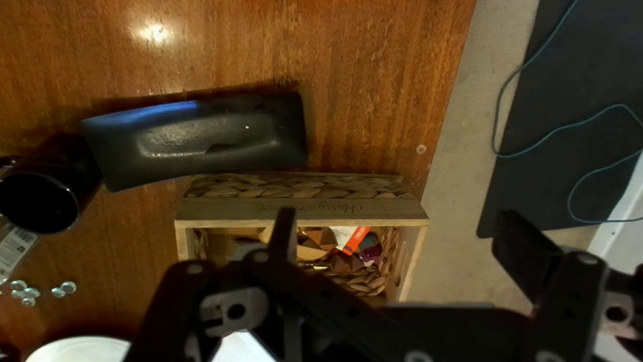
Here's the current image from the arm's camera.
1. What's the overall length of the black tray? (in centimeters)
25.3
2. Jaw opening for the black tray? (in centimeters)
9.6
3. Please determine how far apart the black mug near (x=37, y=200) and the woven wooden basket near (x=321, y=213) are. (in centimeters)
32.4
